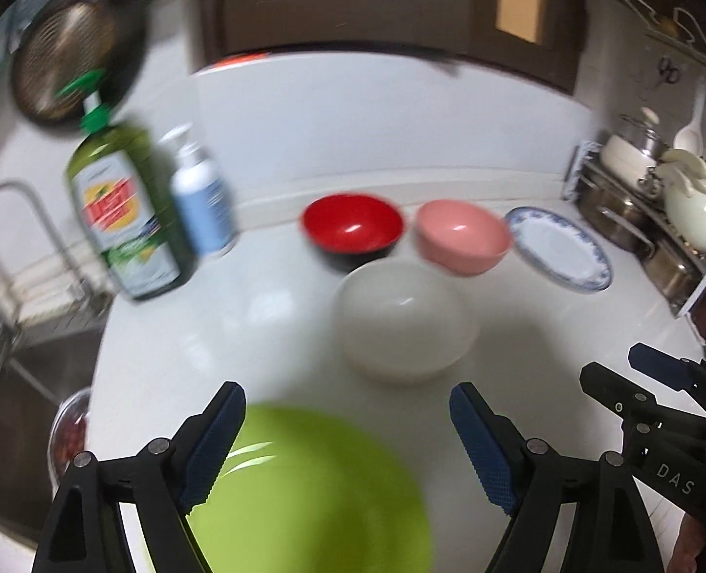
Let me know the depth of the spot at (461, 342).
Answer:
247 millimeters.
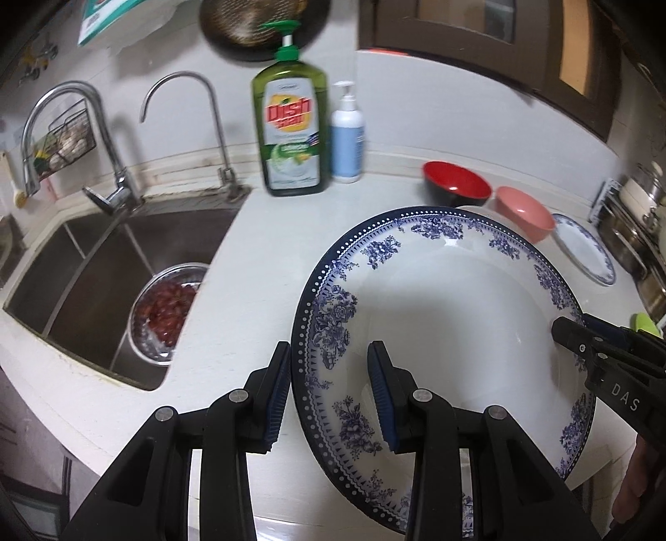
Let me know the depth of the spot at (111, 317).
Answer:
388 millimeters.
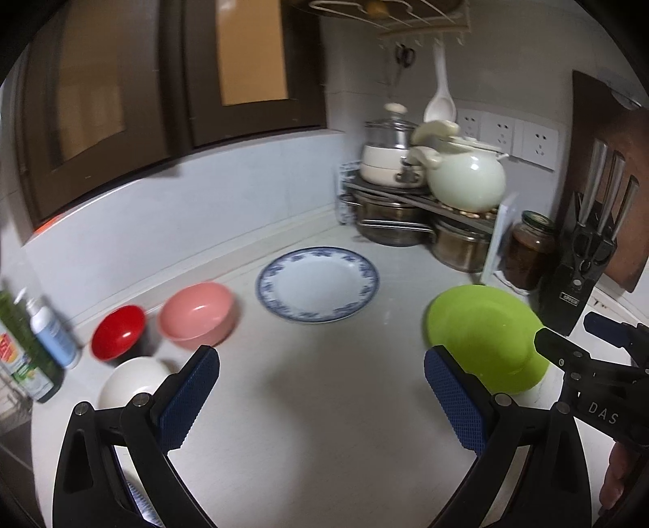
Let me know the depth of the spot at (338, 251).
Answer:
501 millimeters.
